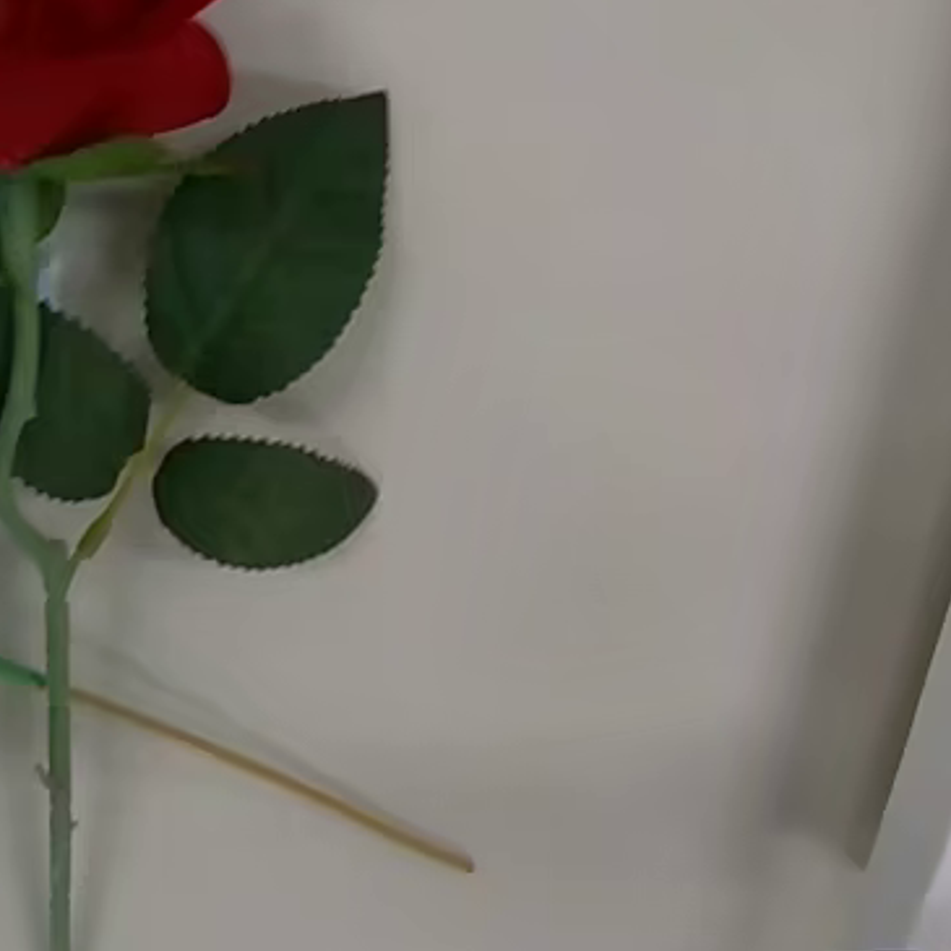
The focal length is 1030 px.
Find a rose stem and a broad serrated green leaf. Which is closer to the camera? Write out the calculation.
Rose stem: at (14, 207), depth: about 18.0 cm
Broad serrated green leaf: at (264, 272), depth: about 20.3 cm
Compare the depths: 18.0 < 20.3
Answer: rose stem
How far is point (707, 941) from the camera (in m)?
0.31
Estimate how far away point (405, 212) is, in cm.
22.3
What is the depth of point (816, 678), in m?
0.28
